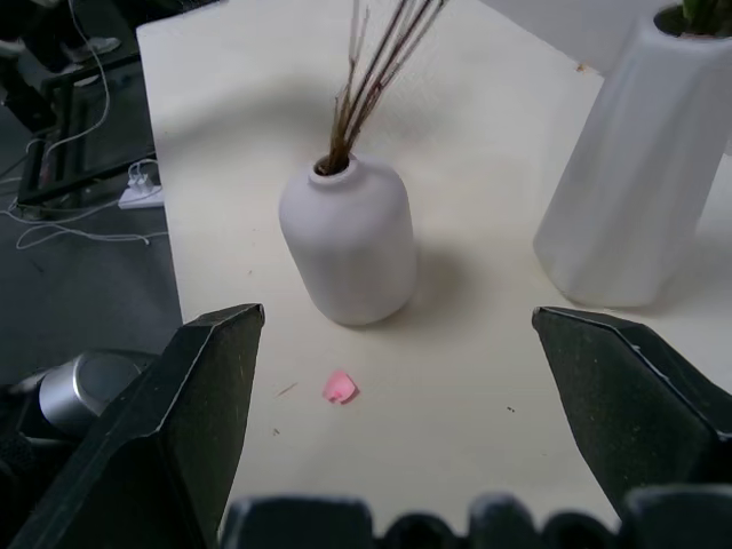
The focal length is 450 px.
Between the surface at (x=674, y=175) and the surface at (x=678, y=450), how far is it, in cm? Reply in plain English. The surface at (x=678, y=450) and the surface at (x=674, y=175) sit about 16.9 centimeters from each other.
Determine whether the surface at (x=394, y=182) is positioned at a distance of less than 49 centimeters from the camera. Yes
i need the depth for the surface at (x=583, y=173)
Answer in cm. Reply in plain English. The depth at the surface at (x=583, y=173) is 21.5 centimeters.
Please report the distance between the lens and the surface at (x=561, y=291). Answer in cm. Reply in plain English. From where the picture was taken, the surface at (x=561, y=291) is about 26.0 centimeters away.
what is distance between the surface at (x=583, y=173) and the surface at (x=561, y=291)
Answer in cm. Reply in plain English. Between the surface at (x=583, y=173) and the surface at (x=561, y=291), the distance is 7.5 centimeters.
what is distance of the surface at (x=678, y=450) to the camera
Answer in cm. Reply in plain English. The distance between the lens and the surface at (x=678, y=450) is 6.1 centimeters.
